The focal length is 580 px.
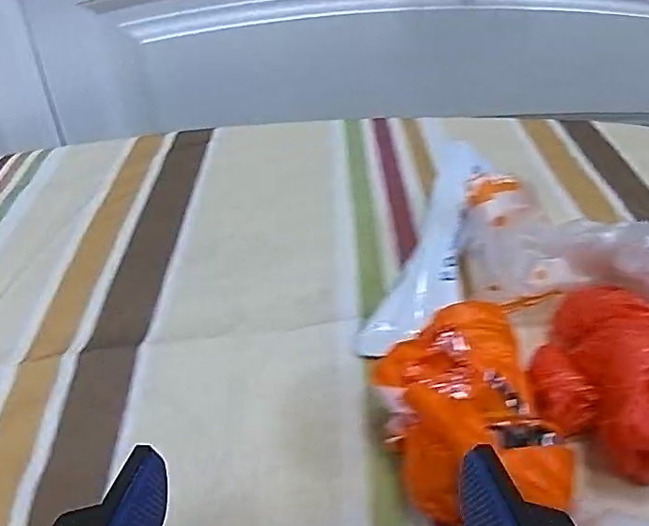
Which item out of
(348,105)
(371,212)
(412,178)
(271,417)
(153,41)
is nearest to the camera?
(271,417)

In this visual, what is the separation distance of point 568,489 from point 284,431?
0.342 feet

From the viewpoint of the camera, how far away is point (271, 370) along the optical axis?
0.762 feet

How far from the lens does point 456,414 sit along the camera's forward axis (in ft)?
0.50

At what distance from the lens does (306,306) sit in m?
0.26

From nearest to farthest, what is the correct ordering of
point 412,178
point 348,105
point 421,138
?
point 412,178 < point 421,138 < point 348,105

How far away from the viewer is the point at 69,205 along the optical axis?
35.6 centimetres

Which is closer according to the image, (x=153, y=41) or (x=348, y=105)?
(x=153, y=41)

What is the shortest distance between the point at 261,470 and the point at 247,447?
12 millimetres

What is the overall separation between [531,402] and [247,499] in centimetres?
10.3

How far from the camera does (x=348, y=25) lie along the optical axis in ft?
1.58

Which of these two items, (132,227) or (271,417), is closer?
(271,417)

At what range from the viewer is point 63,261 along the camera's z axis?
1.003 ft

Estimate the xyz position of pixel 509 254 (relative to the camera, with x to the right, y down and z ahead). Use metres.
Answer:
(0.075, -0.004, 0.228)

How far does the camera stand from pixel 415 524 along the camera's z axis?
0.17 m

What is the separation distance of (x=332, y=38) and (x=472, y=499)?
45.7 centimetres

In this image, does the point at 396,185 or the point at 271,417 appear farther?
the point at 396,185

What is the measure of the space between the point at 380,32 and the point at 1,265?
366 millimetres

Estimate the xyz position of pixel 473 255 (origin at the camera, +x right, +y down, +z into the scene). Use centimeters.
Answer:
(6.1, -0.3, 23.2)

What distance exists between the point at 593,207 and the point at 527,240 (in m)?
0.11

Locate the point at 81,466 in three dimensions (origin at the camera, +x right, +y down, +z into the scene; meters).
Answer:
(-0.093, 0.077, 0.199)

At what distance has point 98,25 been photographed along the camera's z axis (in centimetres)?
45.2

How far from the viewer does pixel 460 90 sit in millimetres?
532
